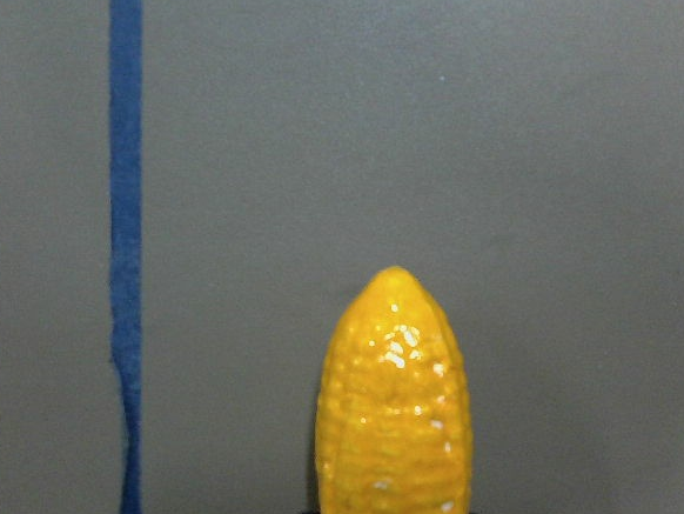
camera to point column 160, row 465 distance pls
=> Approximately 16.3 cm.
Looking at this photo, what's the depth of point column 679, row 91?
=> Approximately 15.5 cm.
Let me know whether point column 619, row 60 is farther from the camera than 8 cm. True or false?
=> True.
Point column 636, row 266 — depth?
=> Approximately 15.9 cm.
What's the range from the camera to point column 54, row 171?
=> Approximately 15.3 cm.
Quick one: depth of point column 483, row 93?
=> Approximately 15.4 cm.
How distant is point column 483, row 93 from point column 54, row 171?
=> Approximately 12.4 cm.
